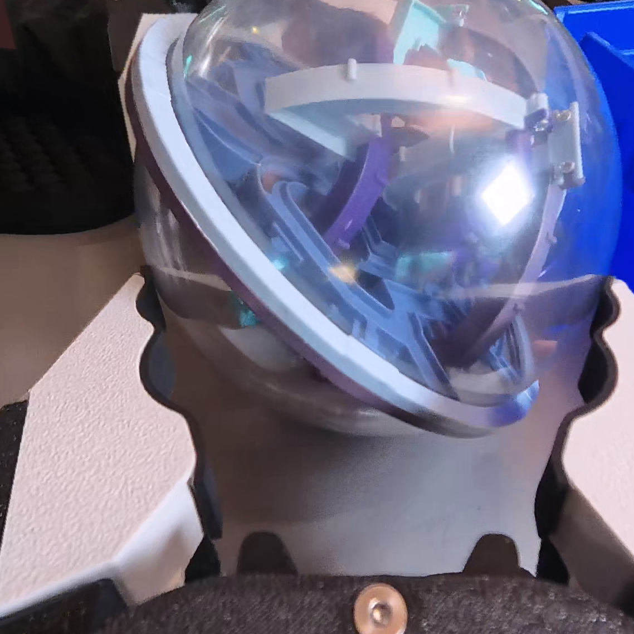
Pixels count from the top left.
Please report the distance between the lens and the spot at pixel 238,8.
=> 0.111 meters.
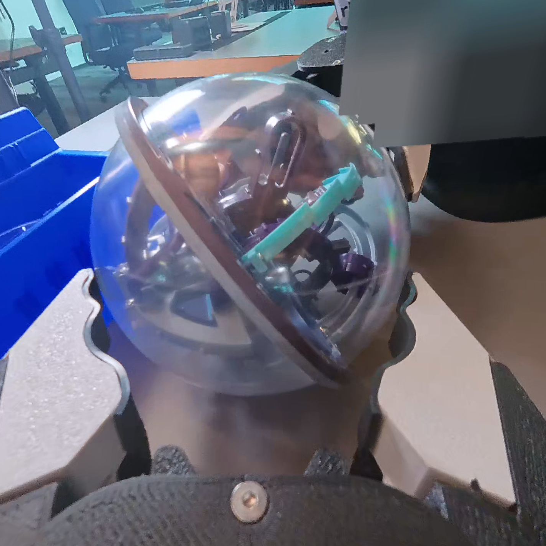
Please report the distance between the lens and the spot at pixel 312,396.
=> 0.189 meters.
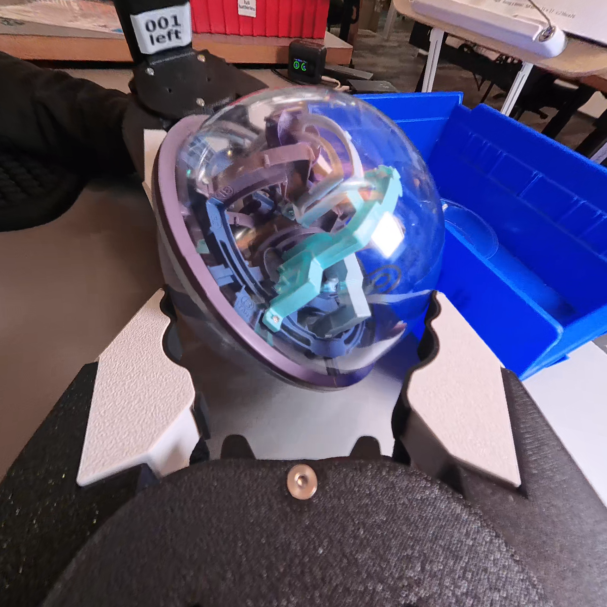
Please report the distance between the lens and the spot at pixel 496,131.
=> 0.289 meters.
